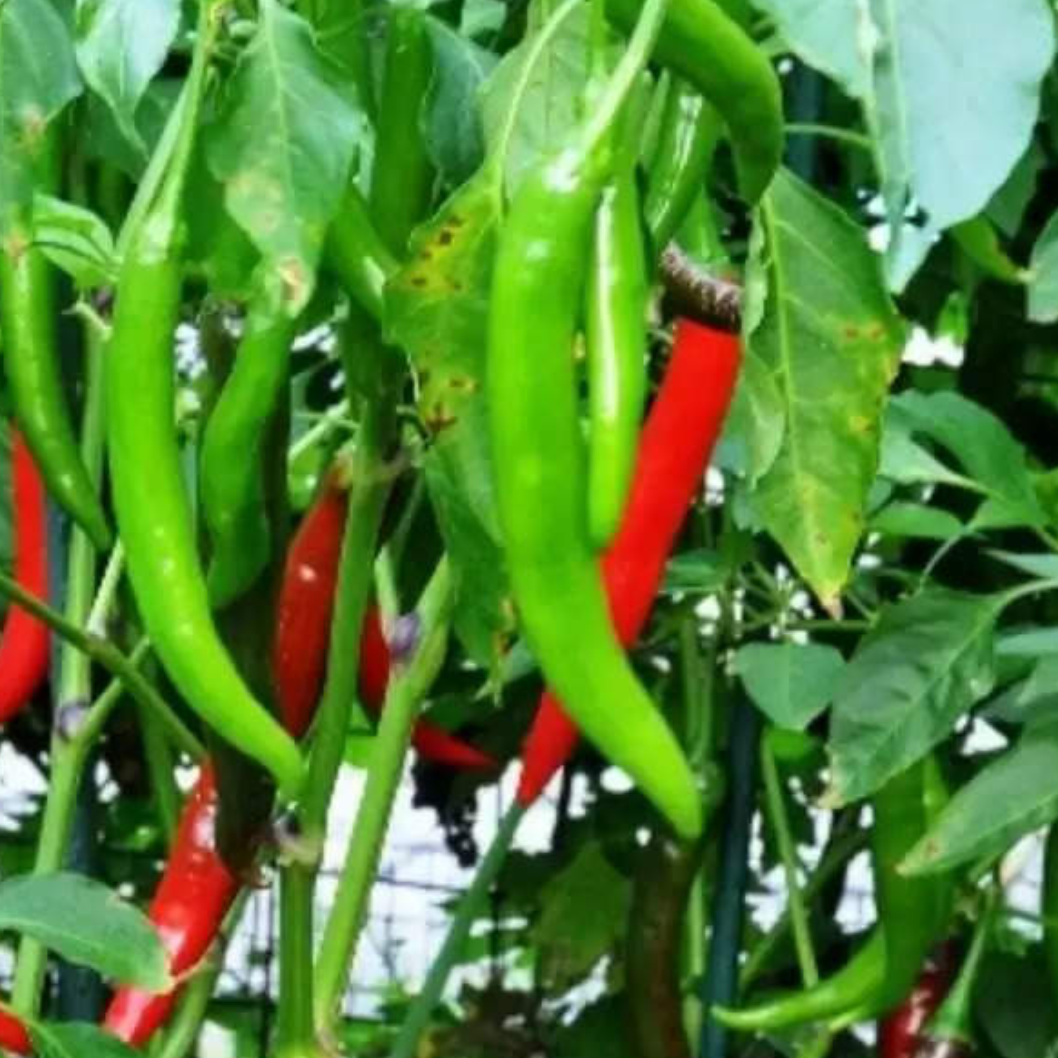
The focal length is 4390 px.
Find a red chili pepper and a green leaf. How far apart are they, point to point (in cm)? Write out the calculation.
Red chili pepper: pixel (648, 511), depth ≈ 88.2 cm
Green leaf: pixel (818, 382), depth ≈ 77.9 cm
Offset across the image ≈ 3.2 cm
Depth offset = 88.2 - 77.9 = 10.3 cm
Total distance = √(offset across the image² + depth offset²) = √(3.2² + 10.3²) = 10.8 cm
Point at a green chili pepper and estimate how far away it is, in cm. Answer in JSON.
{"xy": [558, 442], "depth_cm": 69.2}
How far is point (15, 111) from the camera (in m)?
0.74
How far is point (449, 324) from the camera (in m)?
0.74
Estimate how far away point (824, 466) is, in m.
0.78
